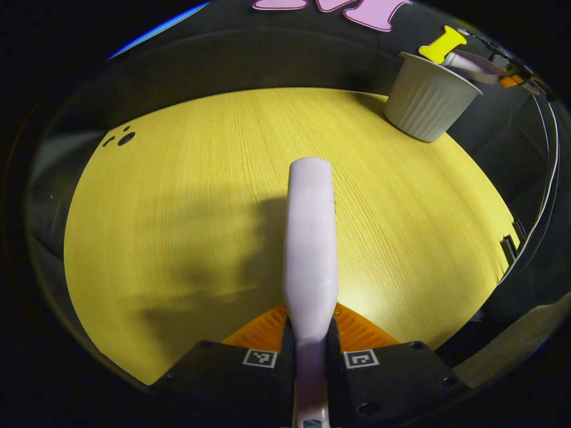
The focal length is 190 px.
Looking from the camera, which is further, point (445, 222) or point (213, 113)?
point (213, 113)

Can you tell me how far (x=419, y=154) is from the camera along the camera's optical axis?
0.927ft

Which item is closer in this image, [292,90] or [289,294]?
[289,294]

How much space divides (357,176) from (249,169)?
0.144 m

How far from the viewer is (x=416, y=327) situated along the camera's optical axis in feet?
0.468

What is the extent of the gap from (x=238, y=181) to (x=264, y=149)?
7.0 centimetres

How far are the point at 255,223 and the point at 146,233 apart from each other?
136mm

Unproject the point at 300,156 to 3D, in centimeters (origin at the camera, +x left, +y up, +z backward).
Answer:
(-1.9, 8.9, -24.9)

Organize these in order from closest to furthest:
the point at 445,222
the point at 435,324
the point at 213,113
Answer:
the point at 435,324, the point at 445,222, the point at 213,113

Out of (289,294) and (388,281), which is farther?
(388,281)

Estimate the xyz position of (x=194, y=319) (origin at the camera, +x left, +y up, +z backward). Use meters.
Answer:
(0.094, -0.117, -0.146)

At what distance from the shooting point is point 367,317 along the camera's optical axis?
0.508ft

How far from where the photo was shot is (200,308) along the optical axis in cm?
15.2

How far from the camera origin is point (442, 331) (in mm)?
134

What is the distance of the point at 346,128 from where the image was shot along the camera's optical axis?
0.292 metres

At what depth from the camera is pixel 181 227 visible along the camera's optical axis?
189mm

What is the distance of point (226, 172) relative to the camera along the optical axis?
228 millimetres

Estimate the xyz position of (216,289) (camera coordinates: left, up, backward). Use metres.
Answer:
(0.069, -0.081, -0.163)

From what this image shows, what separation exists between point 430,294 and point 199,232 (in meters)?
0.284

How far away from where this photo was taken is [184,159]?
23.4cm

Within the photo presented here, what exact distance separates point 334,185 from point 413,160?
18.3 cm

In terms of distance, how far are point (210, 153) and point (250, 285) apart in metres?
0.202

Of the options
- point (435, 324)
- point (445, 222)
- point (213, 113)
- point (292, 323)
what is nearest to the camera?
point (292, 323)
